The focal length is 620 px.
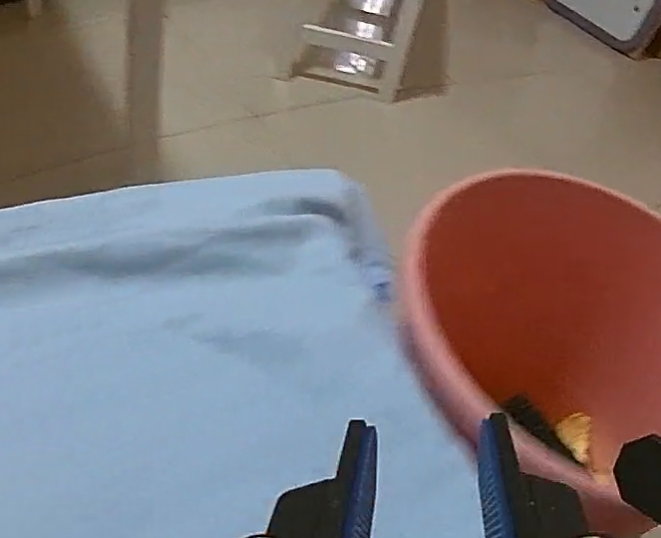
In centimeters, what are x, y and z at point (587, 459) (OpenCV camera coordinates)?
(19.2, 14.6, 42.0)

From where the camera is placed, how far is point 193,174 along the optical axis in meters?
1.118

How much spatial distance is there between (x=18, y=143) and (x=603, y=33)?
2.055 metres

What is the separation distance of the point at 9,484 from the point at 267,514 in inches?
4.02

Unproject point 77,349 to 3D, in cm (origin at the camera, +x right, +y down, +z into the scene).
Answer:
(-11.1, 3.4, 25.0)

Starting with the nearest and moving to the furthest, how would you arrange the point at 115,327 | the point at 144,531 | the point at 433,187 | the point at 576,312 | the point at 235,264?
1. the point at 144,531
2. the point at 115,327
3. the point at 235,264
4. the point at 576,312
5. the point at 433,187

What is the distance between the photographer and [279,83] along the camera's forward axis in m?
1.391

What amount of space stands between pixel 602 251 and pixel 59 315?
0.315 m

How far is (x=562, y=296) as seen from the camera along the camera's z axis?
38.6 centimetres

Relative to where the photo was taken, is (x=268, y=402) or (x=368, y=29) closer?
(x=268, y=402)

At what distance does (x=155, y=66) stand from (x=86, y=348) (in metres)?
0.577

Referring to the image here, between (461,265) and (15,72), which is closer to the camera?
(461,265)

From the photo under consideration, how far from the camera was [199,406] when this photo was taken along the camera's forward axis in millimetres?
241

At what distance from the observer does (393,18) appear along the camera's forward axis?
1.733m

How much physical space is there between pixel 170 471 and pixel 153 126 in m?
0.663

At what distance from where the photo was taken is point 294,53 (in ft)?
4.513

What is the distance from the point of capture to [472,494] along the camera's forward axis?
21.9 cm

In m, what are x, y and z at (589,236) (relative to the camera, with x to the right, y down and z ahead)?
(0.161, -0.021, 0.360)

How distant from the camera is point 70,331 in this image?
25.6 centimetres

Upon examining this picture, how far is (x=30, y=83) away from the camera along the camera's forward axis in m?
1.246

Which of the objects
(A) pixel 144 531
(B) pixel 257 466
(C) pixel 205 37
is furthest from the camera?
(C) pixel 205 37

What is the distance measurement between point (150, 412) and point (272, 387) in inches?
2.06

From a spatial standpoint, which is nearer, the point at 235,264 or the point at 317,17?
the point at 235,264
